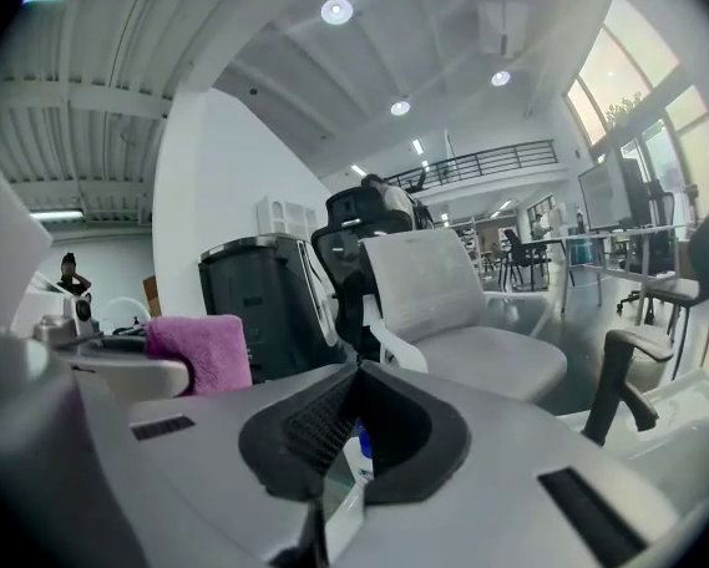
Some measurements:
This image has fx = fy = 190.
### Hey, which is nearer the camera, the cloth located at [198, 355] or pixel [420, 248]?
The cloth located at [198, 355].

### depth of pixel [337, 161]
567.9 cm.

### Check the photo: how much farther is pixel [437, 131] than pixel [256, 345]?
347.7 cm.

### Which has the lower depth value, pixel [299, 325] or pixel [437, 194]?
Pixel [299, 325].

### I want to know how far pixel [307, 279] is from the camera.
116.2 cm.

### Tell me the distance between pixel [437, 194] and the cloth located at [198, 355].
607.8 cm.

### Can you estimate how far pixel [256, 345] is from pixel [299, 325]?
26.0 cm.

